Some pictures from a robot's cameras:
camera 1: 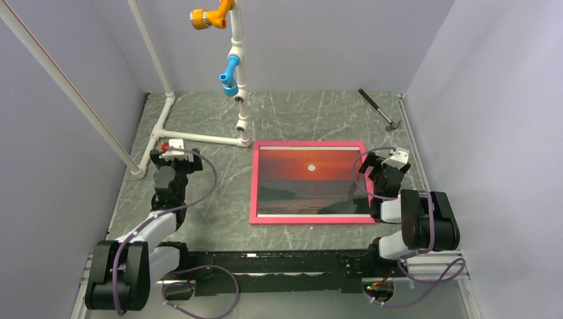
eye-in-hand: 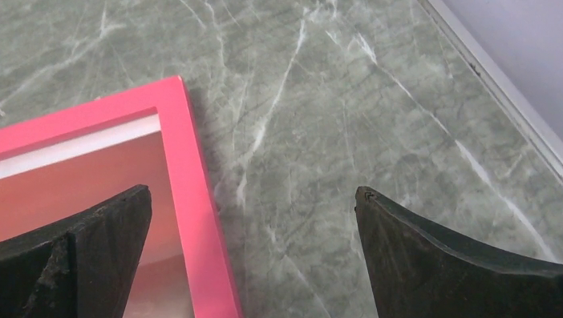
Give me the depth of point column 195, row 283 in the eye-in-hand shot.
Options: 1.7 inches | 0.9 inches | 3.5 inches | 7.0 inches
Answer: 7.0 inches
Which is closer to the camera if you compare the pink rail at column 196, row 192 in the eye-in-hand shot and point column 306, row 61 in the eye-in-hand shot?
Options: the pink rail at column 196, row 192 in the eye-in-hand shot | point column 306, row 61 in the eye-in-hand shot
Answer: the pink rail at column 196, row 192 in the eye-in-hand shot
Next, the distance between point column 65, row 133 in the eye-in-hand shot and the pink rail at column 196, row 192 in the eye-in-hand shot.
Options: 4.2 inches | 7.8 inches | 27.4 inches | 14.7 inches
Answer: 4.2 inches
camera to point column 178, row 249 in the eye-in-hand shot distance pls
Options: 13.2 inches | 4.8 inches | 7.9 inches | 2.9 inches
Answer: 7.9 inches
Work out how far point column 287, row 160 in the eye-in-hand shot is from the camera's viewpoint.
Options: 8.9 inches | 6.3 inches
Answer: 8.9 inches
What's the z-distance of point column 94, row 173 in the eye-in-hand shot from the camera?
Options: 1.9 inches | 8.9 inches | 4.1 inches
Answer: 8.9 inches
